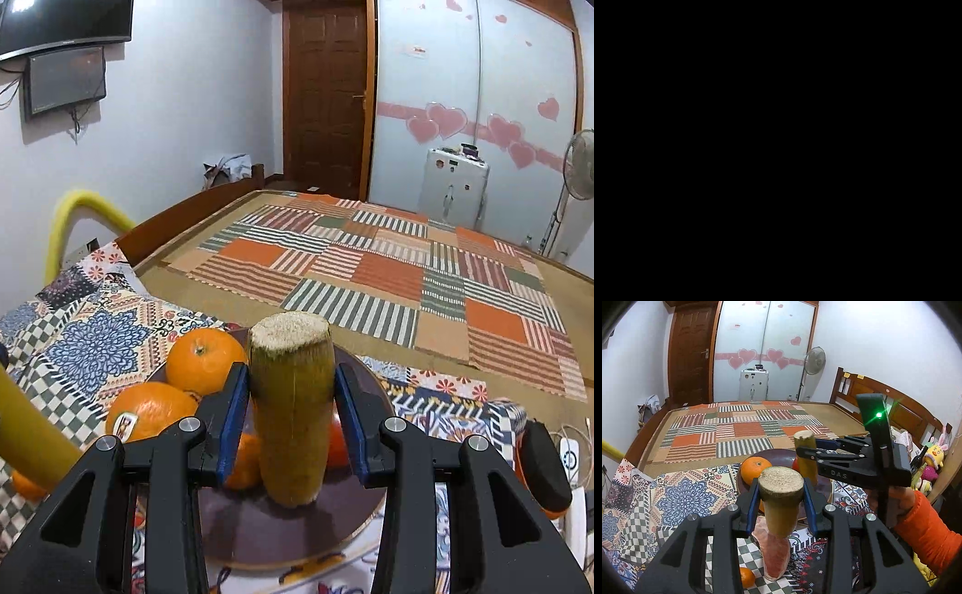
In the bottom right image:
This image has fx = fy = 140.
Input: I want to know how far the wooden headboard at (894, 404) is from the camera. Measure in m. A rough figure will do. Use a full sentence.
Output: The camera sees the wooden headboard at (894, 404) at a depth of 0.94 m.
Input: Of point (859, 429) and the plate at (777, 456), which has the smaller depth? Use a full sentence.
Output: Comparing point (859, 429) and the plate at (777, 456), the smaller distance from the camera belongs to the plate at (777, 456).
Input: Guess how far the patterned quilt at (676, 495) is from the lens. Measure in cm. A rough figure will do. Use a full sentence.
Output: Looking through the camera, the patterned quilt at (676, 495) is about 21 cm away.
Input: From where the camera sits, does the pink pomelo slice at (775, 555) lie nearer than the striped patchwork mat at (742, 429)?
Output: yes
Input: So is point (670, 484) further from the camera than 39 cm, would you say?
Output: no
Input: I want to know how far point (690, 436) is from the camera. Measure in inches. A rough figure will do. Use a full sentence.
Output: The distance from the camera to point (690, 436) is 27 in.
